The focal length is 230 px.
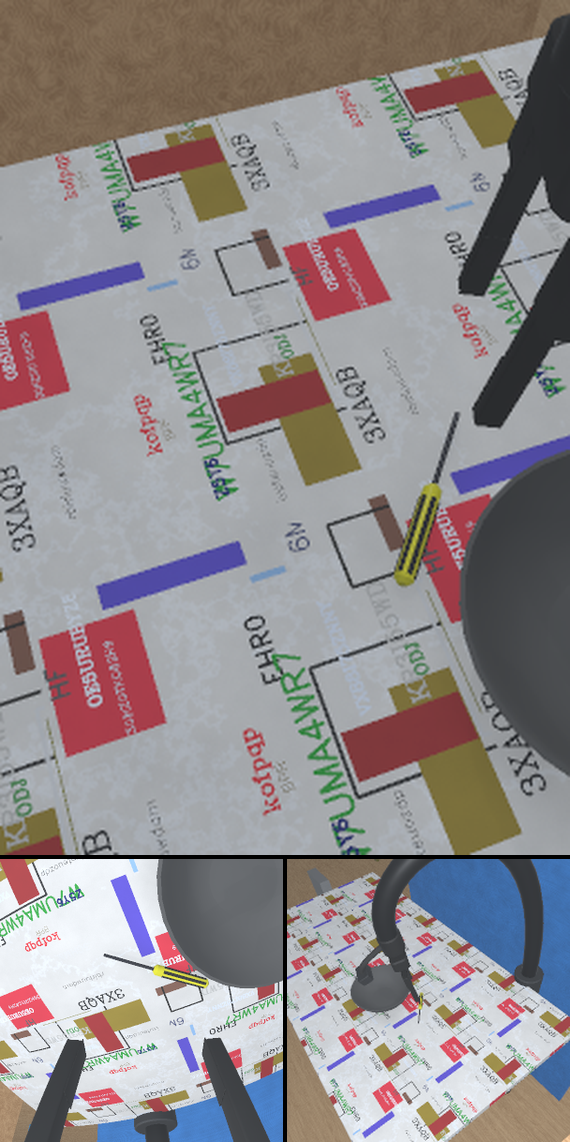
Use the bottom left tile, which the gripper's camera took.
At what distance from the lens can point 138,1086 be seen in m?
0.368

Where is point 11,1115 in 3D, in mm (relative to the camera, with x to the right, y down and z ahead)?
(-355, 333, 519)

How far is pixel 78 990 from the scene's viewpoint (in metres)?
0.254

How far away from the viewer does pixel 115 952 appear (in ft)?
0.753

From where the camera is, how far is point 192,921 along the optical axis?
0.636ft

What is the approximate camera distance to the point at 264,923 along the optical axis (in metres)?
0.211

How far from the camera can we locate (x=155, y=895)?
19.8 cm

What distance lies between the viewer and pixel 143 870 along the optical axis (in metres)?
0.183

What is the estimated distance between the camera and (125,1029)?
0.291 metres

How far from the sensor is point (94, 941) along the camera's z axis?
22.1 centimetres
